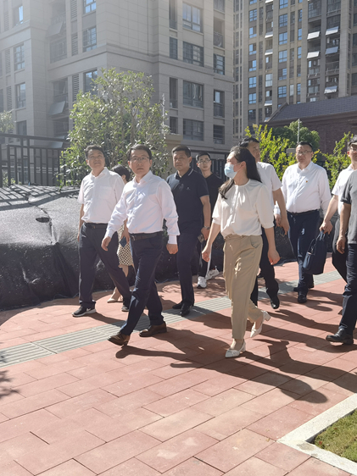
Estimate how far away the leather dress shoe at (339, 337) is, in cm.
411.8
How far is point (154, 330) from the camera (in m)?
4.53
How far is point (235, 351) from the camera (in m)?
3.81
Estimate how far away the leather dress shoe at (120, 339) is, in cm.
402.1
